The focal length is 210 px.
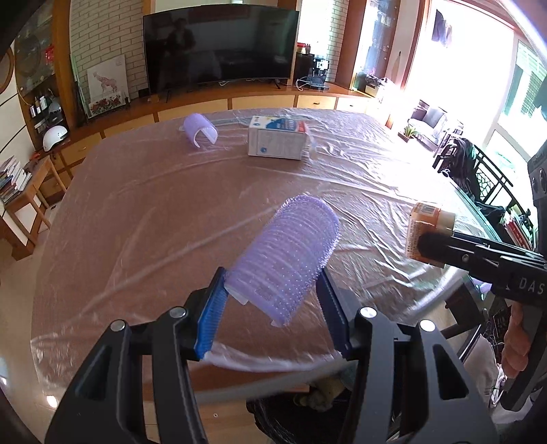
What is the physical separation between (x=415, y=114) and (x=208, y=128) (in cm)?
347.7

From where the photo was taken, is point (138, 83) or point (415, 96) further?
point (415, 96)

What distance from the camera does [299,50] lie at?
155.9 cm

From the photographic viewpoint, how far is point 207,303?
0.09 m

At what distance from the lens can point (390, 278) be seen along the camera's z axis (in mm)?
180

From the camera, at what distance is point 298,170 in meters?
0.27

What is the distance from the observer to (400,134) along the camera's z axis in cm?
211.6

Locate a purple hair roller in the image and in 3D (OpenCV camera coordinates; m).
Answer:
(285, 261), at (0.007, 0.019, 0.105)

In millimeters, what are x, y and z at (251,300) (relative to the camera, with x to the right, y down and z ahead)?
(-10, 37, 96)

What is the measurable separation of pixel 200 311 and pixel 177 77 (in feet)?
5.91

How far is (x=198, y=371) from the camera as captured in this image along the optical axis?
0.11m

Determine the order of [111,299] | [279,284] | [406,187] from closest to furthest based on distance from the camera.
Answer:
[279,284]
[111,299]
[406,187]

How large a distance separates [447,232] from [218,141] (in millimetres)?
317

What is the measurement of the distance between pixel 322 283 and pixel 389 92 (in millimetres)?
2628

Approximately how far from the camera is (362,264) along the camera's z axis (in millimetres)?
188

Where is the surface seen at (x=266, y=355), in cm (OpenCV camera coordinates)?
(-0.4, 9.5, 13.1)

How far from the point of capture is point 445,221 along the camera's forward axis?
4.23 inches
